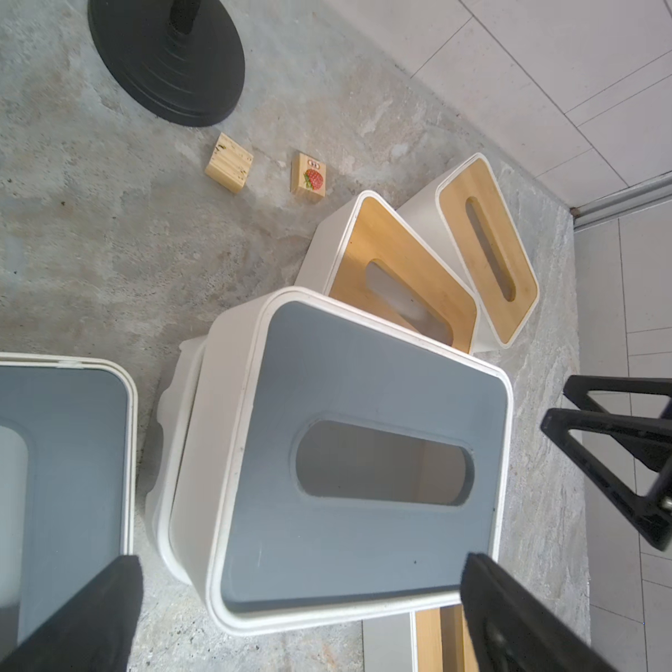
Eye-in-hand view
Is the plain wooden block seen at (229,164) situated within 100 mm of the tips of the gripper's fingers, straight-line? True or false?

False.

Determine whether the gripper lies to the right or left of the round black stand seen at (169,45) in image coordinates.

Right.

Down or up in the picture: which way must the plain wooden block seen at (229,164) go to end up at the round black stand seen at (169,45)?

Up.

